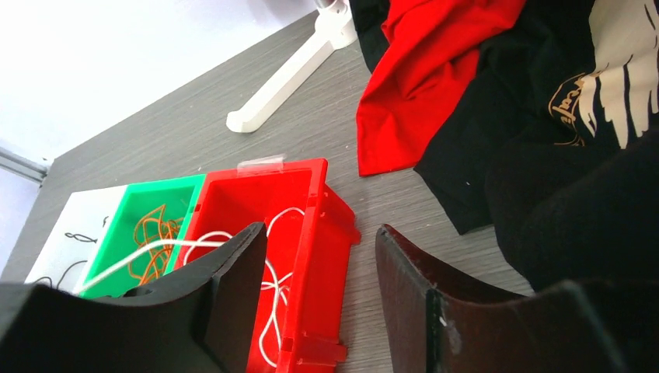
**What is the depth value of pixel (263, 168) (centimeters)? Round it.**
approximately 26 centimeters

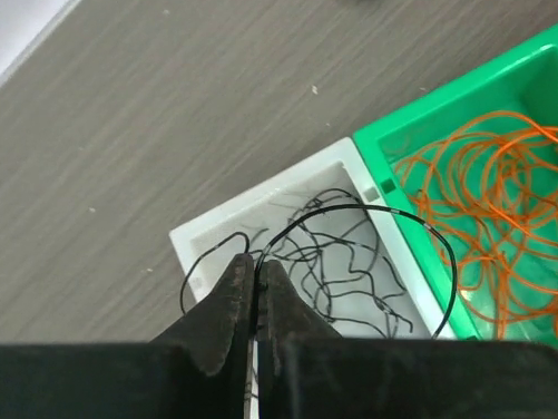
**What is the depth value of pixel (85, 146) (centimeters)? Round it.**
approximately 40 centimeters

